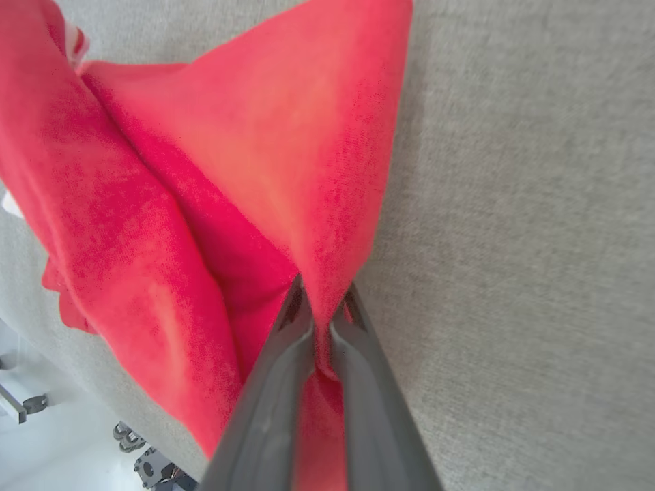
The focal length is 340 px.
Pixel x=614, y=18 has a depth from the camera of 0.09 meters.
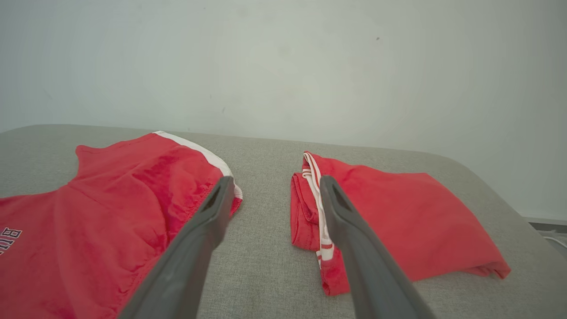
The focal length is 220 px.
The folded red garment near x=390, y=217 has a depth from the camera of 0.23 meters.
